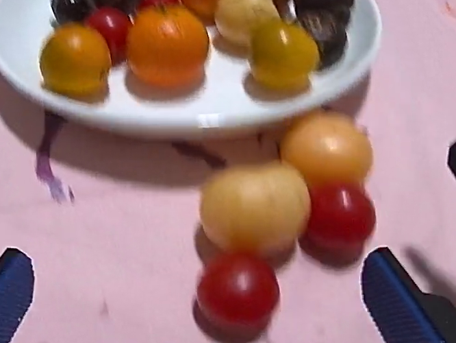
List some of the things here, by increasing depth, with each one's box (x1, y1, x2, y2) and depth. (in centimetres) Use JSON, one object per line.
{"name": "red cherry tomato", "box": [197, 254, 280, 334], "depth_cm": 13.8}
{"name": "yellow potato", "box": [200, 161, 310, 256], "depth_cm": 14.9}
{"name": "red cherry tomato", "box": [304, 183, 376, 251], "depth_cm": 15.7}
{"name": "yellow citrus fruit", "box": [40, 23, 112, 97], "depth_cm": 20.1}
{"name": "yellow citrus fruit", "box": [250, 19, 320, 91], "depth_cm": 20.9}
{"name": "red cherry tomato", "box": [85, 8, 133, 63], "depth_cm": 23.3}

